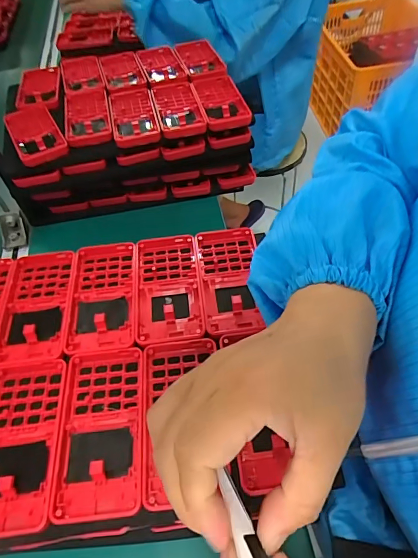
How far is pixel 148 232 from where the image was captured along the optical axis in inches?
26.25

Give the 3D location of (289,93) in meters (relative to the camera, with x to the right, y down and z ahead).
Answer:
(0.191, -0.441, 0.913)

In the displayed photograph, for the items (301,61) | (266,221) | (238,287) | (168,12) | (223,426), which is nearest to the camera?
(223,426)

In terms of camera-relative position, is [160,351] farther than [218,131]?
No

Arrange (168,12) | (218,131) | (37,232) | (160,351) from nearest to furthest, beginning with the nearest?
(160,351) < (218,131) < (37,232) < (168,12)

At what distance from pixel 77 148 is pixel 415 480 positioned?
0.515m

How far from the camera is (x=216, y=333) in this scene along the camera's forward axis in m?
0.333

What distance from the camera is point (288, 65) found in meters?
0.854

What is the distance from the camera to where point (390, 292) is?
21.3 centimetres

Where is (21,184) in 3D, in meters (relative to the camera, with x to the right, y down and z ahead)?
(-0.256, -0.129, 0.527)

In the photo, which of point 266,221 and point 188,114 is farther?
point 266,221

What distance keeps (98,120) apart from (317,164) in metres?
0.383

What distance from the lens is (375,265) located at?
213 mm

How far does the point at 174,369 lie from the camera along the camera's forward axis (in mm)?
328

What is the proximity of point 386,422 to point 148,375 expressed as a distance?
188 millimetres

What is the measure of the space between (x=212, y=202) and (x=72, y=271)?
0.299 meters

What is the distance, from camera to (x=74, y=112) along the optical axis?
1.884 ft

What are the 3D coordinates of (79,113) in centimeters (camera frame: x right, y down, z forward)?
(-19.3, -24.7, 57.3)

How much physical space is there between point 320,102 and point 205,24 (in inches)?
52.55

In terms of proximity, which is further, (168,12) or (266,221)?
(266,221)

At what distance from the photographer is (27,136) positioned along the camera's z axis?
547 millimetres

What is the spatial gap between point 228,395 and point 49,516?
18.6 cm

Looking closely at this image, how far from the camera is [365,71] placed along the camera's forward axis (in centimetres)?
148.2
